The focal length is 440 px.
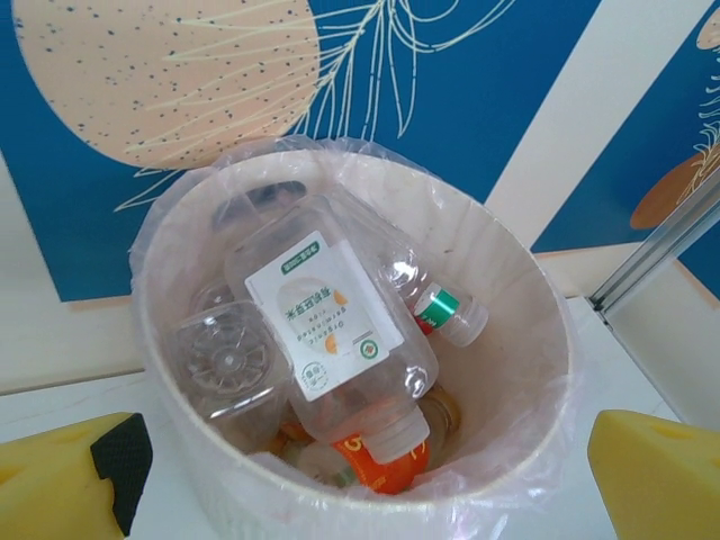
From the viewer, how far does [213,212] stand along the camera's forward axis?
268 mm

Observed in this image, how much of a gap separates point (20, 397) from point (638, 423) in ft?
1.81

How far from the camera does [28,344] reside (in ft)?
1.36

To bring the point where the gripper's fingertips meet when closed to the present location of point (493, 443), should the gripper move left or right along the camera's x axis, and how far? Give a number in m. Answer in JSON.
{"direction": "right", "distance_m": 0.074}

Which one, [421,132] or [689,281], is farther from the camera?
[689,281]

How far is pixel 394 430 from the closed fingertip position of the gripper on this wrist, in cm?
18.2

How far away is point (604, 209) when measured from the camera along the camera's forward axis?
0.58m

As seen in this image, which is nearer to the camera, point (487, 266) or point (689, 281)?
point (487, 266)

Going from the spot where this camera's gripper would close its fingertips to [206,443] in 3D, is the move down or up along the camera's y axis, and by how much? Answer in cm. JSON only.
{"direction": "down", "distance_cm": 3.8}

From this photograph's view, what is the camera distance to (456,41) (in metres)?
0.33

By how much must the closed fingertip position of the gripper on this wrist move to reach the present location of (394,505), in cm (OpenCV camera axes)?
(1.3, 6.6, 9.3)

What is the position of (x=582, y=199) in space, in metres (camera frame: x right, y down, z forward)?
(0.276, -0.087, 0.547)

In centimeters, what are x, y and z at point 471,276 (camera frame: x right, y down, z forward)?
(9.5, 0.6, 37.7)

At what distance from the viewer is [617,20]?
35.9 cm

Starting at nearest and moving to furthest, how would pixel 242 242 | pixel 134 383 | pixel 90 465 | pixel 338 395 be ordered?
pixel 90 465
pixel 338 395
pixel 242 242
pixel 134 383

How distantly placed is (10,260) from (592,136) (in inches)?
21.48

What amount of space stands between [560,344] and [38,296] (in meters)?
0.42

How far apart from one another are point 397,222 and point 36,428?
0.41 metres

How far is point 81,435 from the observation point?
0.08 meters

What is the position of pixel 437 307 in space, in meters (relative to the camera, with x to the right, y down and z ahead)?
(0.060, 0.030, 0.346)

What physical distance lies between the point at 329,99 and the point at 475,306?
19.8 centimetres

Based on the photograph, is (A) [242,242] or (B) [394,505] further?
(A) [242,242]

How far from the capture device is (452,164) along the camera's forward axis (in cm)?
42.3

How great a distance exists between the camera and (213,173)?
0.28 metres

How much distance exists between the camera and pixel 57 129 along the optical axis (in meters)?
0.28

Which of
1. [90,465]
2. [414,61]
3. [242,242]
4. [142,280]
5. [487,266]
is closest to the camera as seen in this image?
[90,465]

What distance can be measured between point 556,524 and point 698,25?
1.718 feet
